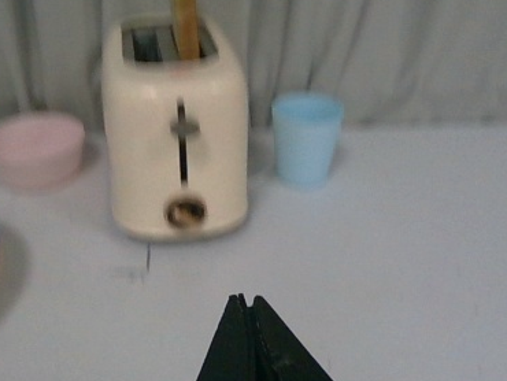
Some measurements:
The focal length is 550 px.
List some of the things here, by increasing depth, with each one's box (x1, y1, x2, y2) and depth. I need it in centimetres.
cream toaster: [103, 16, 249, 241], 43.8 cm
light blue cup: [271, 92, 344, 189], 55.7 cm

